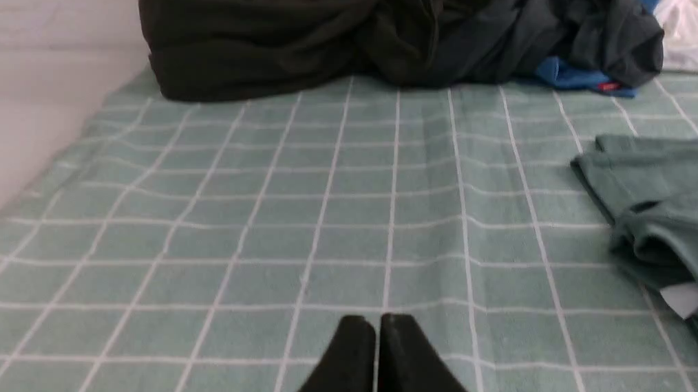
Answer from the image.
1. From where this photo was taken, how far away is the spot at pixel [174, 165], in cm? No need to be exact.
About 50 cm.
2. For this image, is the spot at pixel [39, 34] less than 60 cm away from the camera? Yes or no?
No.
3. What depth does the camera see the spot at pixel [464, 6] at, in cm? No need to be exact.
About 60 cm.
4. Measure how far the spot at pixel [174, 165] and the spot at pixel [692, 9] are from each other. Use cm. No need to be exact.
About 53 cm.
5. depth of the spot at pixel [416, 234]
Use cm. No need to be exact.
About 39 cm.
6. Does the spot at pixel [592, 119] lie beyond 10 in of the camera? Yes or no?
Yes.
